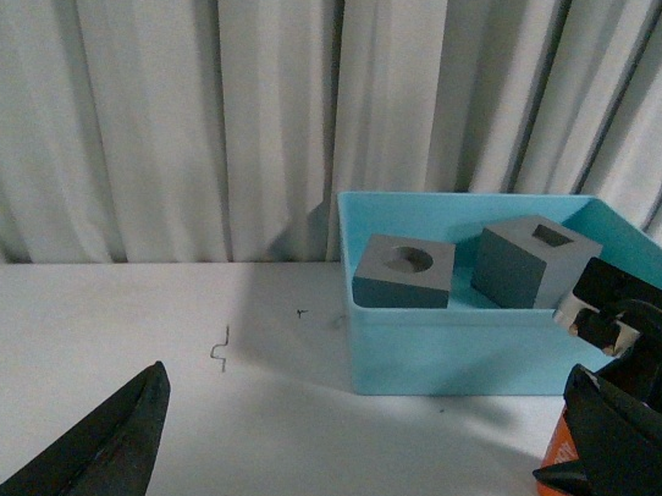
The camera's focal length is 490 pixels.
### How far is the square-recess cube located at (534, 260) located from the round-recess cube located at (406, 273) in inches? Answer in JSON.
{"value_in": 5.6}

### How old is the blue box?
I can't tell its age from a photo.

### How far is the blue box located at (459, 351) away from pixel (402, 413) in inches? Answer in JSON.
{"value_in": 3.0}

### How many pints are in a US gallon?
There are eight pints in a US gallon.

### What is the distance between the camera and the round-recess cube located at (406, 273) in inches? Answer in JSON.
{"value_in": 18.0}

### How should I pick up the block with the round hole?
Grip it by opposite sides.

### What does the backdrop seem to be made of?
It looks like draped fabric, like a curtain.

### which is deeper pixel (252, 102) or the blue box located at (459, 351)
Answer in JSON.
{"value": "pixel (252, 102)"}

